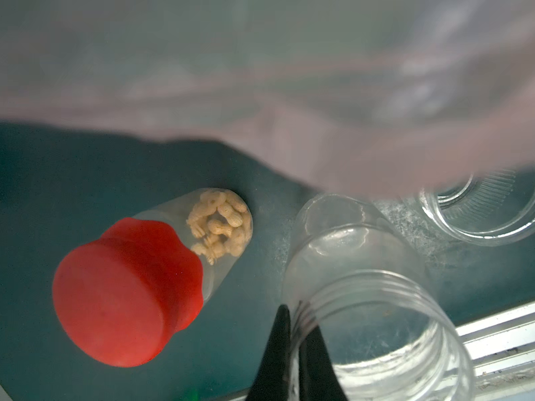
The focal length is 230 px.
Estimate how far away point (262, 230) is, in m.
0.23
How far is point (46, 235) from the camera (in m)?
0.27
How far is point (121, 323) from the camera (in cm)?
10.8
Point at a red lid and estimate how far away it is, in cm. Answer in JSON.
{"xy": [128, 281], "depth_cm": 10.4}
